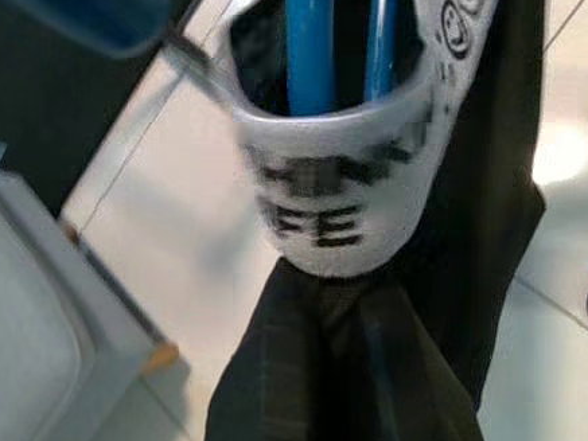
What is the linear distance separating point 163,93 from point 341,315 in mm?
991

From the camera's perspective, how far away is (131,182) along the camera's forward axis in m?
1.003

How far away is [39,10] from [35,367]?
2.062ft

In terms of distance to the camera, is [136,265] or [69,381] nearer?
[69,381]

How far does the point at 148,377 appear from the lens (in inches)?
36.64

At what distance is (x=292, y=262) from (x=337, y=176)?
22 millimetres

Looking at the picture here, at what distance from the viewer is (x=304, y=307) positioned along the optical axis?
0.075 m

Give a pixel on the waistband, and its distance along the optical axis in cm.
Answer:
(345, 194), 7.0 cm

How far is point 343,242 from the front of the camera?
75 mm

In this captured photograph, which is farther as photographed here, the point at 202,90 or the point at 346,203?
the point at 202,90

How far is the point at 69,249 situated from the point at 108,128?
0.299 meters

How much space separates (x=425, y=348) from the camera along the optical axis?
0.220 feet

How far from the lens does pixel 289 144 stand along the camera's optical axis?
6.8cm

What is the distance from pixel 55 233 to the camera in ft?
2.796

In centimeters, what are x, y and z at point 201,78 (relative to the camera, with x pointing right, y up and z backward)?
(-16.6, 25.4, -96.9)

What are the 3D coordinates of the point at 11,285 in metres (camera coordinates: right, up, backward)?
(-0.348, -0.080, -0.664)

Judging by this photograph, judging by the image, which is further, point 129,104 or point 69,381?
point 129,104

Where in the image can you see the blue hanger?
[308,7]

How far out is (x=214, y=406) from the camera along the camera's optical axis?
2.65 inches
